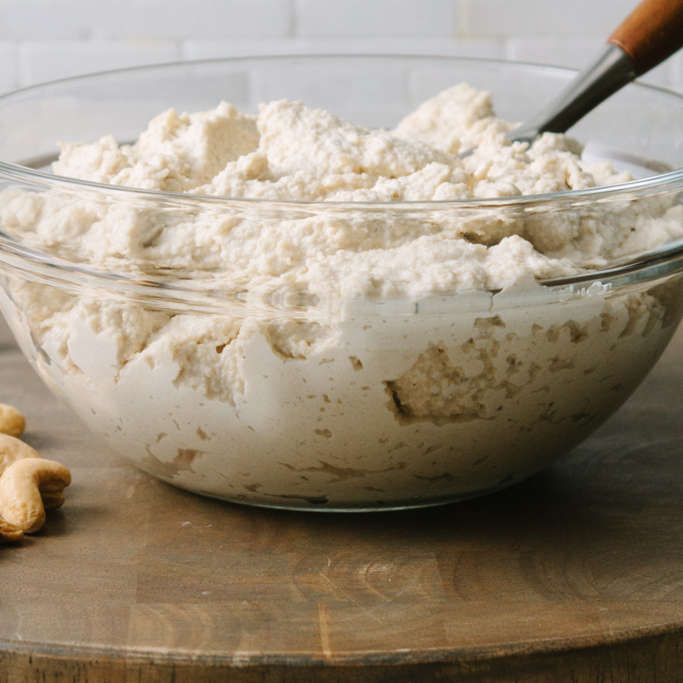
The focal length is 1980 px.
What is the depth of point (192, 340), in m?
0.450
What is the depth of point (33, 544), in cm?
46.6
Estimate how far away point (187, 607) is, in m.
0.433
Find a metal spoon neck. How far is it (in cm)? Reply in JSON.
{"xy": [581, 94], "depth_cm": 54.6}
